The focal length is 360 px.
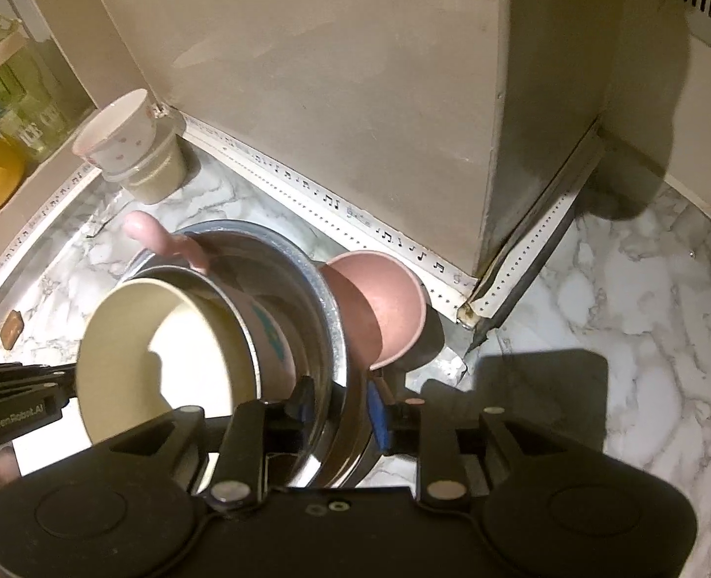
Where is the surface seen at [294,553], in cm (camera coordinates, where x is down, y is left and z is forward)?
(3.8, 0.8, 4.2)

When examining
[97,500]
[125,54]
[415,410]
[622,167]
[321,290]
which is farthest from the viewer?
[125,54]

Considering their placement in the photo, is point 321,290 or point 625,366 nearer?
point 321,290

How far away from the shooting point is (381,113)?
0.500ft

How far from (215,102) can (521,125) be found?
0.878 feet

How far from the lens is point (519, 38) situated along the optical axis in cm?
8.8

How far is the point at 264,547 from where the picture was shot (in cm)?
4.3

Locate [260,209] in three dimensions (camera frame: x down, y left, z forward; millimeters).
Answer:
(-80, 95, 356)

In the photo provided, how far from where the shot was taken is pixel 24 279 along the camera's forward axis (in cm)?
37.1

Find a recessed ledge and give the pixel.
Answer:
(29, 182)

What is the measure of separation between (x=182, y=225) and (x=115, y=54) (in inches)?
10.44

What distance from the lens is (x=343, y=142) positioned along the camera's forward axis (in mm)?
196

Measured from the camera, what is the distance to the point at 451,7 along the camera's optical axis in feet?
0.280

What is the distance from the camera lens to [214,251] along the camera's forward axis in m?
0.187

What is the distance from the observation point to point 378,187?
0.672 ft

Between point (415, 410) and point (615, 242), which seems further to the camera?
point (615, 242)

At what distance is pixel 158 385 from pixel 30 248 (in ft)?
1.337

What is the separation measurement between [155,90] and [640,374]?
620 millimetres
